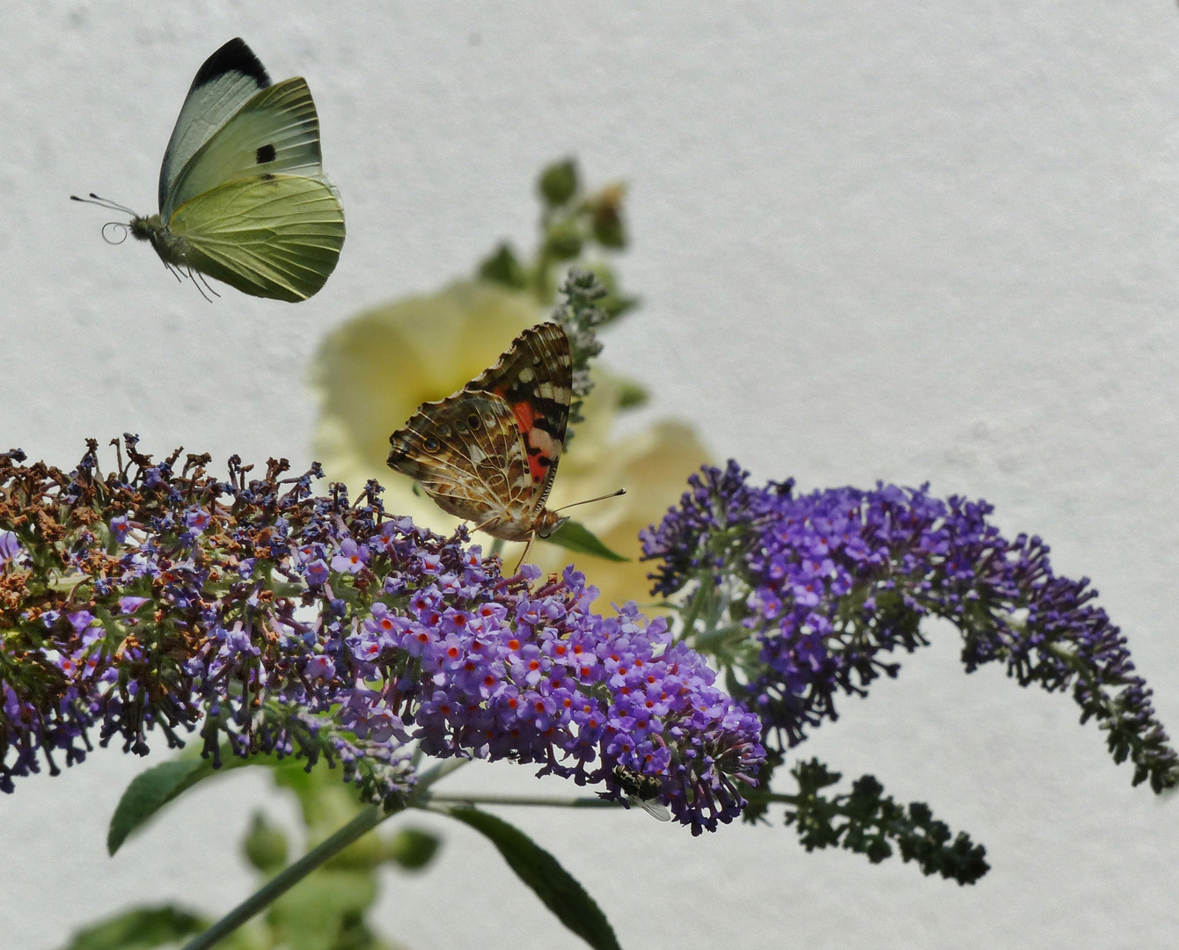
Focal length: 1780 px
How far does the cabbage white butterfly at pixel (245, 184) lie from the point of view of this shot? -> Depth: 26.7 cm.
